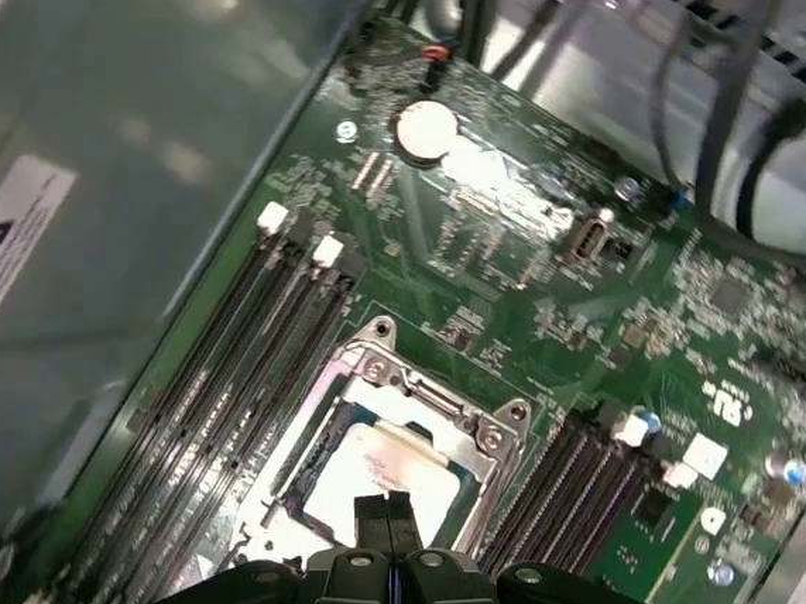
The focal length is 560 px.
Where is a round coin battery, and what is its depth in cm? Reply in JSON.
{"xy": [424, 129], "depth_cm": 19.0}
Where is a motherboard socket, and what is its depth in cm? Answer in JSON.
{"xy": [503, 426], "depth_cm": 19.1}
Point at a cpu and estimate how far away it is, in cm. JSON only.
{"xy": [390, 463], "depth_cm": 18.7}
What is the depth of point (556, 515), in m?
0.193
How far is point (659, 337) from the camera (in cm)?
19.7
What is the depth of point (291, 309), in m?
0.191
